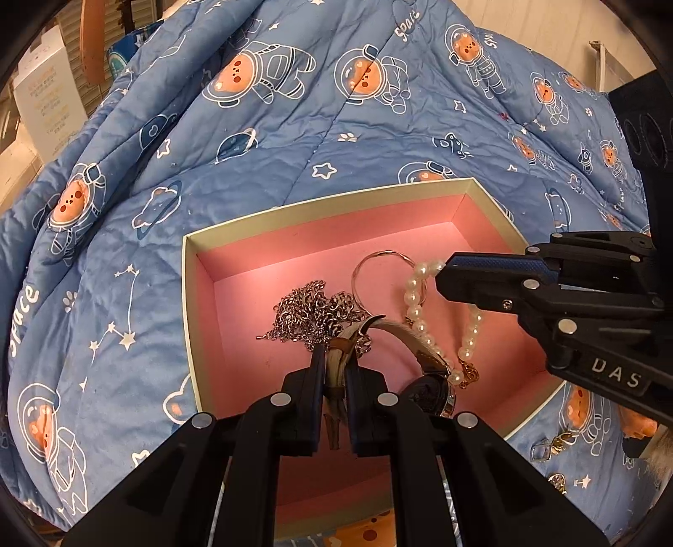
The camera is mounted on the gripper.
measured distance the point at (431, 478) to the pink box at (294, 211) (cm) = 13.5
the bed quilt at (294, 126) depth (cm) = 24.2
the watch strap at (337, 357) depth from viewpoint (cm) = 10.2
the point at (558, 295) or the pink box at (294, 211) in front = point at (558, 295)
